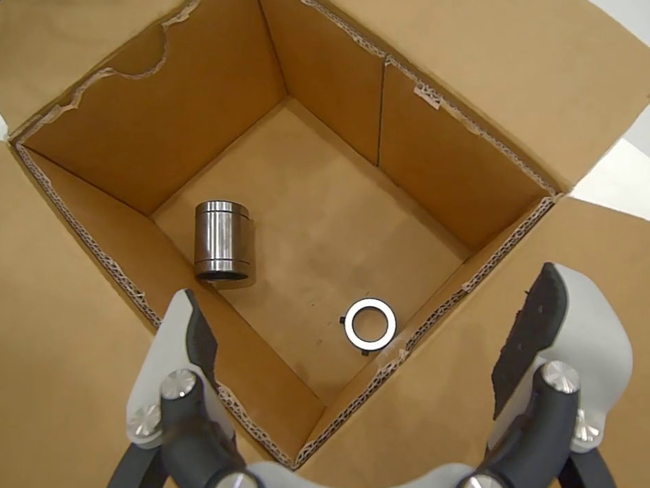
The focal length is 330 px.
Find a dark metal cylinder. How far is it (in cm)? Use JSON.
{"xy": [222, 240], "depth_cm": 31.2}
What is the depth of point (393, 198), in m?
0.37
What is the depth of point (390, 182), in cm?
37.1
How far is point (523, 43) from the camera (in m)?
0.21
